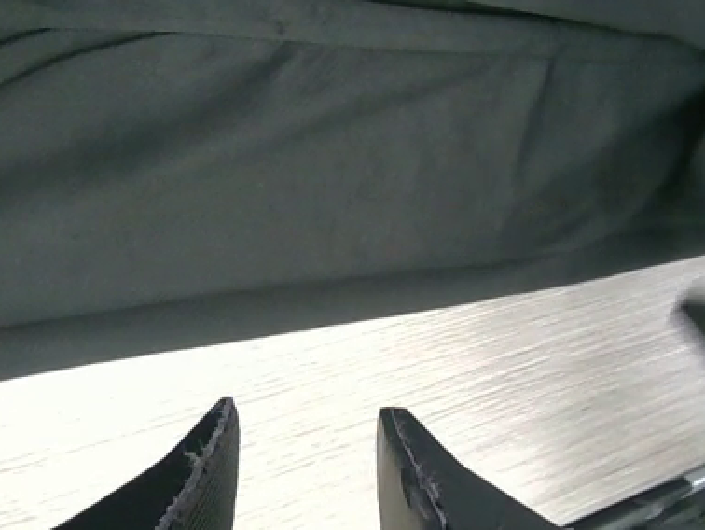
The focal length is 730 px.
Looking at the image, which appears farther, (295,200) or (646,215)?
(646,215)

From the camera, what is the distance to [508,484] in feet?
1.344

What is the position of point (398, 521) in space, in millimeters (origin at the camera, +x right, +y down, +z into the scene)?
(6, 37, 102)

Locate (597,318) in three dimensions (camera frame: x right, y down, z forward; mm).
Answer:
(128, 28, 386)

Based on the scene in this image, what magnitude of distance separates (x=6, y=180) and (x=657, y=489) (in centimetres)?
46.7

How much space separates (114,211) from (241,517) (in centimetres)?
15.5

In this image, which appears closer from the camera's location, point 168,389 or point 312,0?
point 312,0

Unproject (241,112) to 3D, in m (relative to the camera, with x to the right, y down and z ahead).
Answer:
(-0.036, -0.049, 0.240)

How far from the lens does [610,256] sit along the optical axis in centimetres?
36.2

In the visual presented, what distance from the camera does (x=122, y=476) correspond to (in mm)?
274

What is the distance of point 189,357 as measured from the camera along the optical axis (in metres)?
0.267

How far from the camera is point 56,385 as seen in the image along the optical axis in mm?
245

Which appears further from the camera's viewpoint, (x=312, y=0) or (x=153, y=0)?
(x=312, y=0)

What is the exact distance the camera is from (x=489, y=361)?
0.356 m

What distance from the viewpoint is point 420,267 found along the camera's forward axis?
30.6 centimetres

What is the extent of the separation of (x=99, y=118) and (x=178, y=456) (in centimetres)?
14.0

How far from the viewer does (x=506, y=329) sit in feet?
1.156

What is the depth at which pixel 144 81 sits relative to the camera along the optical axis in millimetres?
220

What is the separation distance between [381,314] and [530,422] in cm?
13.8

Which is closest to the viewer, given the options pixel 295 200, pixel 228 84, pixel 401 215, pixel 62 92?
pixel 62 92

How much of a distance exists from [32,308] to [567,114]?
221mm

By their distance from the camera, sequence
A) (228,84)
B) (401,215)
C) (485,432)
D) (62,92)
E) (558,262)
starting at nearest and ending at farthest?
(62,92) → (228,84) → (401,215) → (558,262) → (485,432)

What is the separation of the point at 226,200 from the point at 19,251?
0.068 metres
